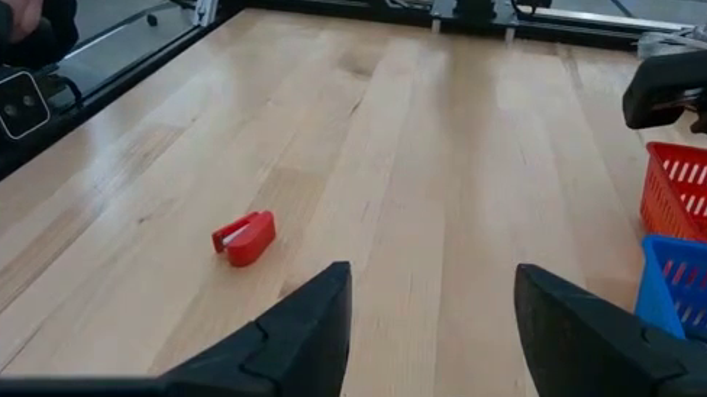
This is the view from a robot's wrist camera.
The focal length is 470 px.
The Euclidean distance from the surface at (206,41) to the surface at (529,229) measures 476 mm.
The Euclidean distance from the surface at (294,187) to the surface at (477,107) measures 229 mm.
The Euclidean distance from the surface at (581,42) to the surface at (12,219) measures 699 mm.
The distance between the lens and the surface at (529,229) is 329 mm.
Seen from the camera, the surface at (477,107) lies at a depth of 484 mm.
